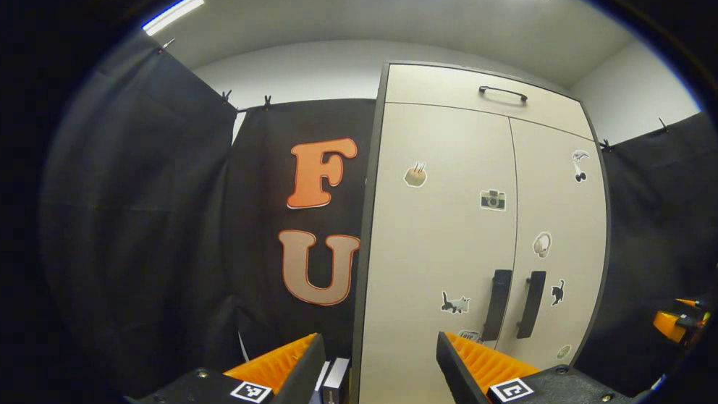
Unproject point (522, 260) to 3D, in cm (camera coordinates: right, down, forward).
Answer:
(26.9, 10.3, 29.9)

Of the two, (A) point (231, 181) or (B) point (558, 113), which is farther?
(A) point (231, 181)

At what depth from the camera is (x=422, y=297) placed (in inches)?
12.72

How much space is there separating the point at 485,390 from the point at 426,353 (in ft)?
1.046

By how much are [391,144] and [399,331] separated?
363 mm

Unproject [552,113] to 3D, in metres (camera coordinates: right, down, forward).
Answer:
(0.443, -0.262, 0.366)

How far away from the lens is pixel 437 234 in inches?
13.46

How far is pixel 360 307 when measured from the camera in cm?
34.3

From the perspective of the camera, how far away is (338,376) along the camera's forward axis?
38.0 centimetres

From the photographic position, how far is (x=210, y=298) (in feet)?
2.184

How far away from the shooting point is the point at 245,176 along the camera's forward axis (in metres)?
0.907

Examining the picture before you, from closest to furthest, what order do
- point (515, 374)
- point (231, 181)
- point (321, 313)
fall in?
point (515, 374) < point (321, 313) < point (231, 181)

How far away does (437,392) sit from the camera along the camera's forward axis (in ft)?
0.887

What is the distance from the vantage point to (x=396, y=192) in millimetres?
372

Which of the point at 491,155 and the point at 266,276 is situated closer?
the point at 491,155

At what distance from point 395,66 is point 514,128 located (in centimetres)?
31.4

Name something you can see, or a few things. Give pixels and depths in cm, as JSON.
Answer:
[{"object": "big cabinet", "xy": [441, 265], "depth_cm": 32.9}]

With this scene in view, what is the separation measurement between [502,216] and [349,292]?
2.068 feet
